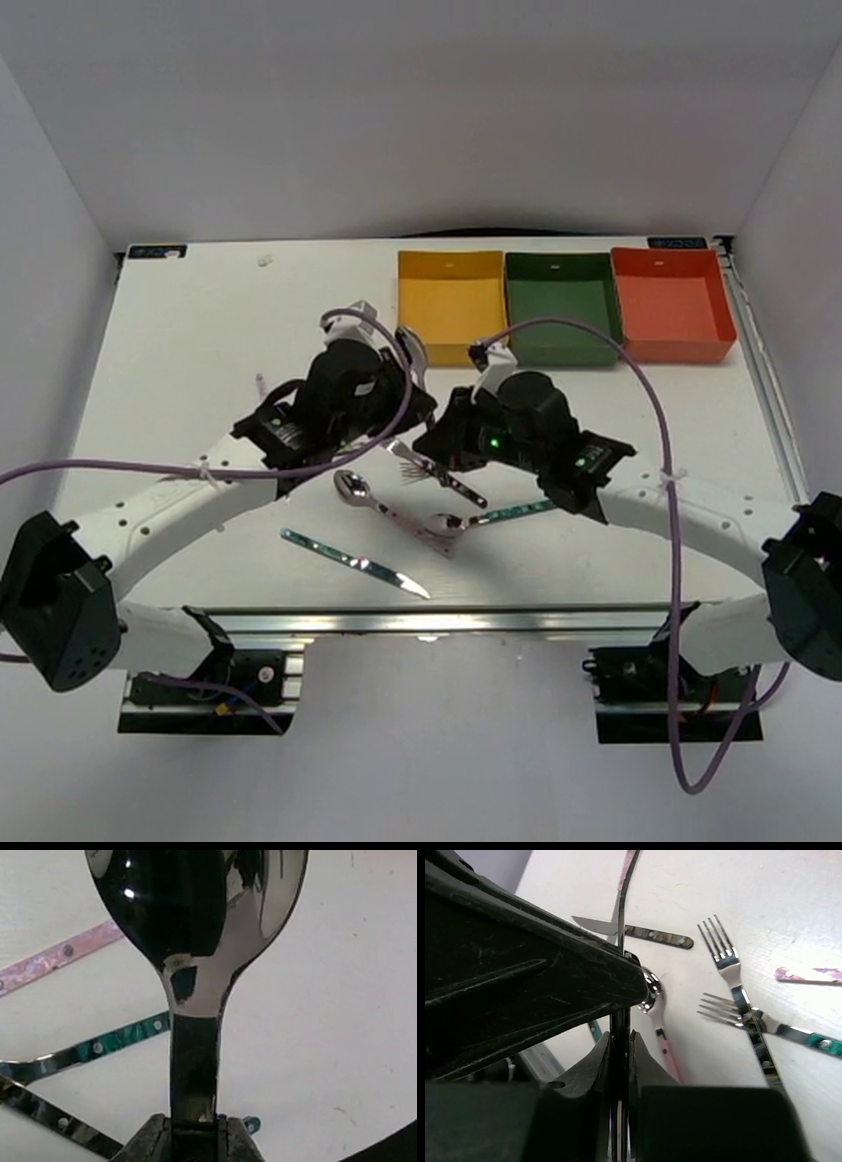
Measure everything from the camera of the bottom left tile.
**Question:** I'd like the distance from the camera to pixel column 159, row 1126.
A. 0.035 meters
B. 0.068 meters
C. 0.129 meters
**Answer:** C

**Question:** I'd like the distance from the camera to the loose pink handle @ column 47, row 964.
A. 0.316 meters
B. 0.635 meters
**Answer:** A

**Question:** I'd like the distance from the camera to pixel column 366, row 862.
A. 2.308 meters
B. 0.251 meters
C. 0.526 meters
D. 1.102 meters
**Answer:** C

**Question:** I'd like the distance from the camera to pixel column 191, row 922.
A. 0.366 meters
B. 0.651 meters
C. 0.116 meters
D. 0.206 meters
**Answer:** C

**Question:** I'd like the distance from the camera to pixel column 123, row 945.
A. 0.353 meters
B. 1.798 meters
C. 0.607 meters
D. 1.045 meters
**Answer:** A

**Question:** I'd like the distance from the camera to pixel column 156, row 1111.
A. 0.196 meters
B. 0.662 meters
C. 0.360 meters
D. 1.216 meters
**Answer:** C

